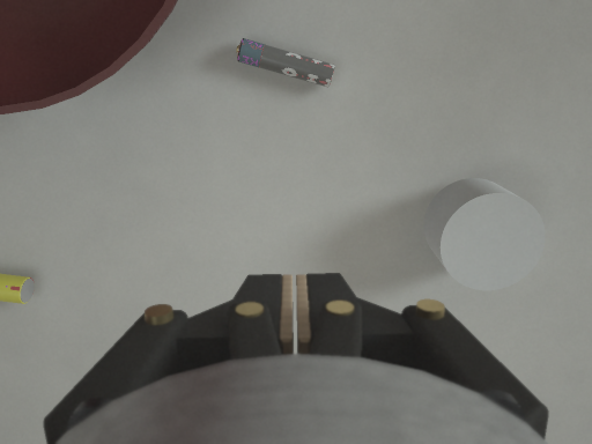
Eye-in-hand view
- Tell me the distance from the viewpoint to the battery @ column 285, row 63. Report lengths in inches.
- 8.3 in
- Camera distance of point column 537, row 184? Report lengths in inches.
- 9.3 in
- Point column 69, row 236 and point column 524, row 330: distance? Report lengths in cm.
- 25.3 cm
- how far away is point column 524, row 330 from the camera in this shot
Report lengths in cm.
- 26.1 cm
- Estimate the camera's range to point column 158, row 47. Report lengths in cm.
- 22.0 cm
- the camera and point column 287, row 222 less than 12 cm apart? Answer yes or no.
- no
